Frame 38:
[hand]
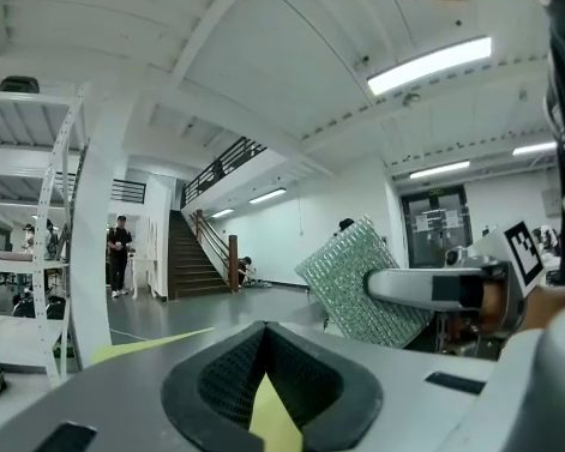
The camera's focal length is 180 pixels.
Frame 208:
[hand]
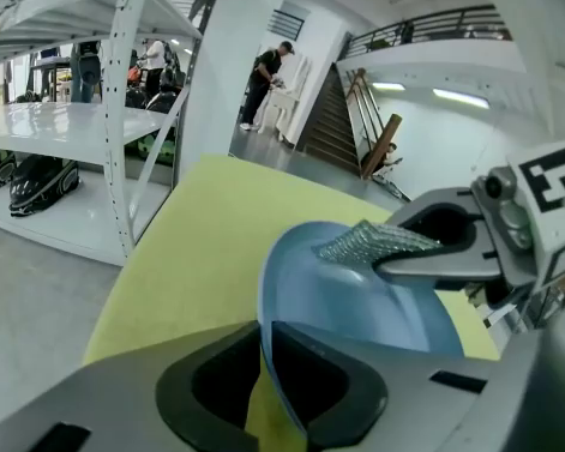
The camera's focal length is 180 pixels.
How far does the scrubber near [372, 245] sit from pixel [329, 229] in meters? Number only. 0.06
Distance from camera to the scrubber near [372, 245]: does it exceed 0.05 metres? yes
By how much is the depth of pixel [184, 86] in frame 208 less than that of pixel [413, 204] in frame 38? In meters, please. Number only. 4.39
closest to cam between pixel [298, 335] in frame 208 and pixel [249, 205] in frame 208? pixel [298, 335] in frame 208
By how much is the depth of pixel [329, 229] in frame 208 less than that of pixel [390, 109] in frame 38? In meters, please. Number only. 1.69
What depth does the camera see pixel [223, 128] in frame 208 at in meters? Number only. 0.82
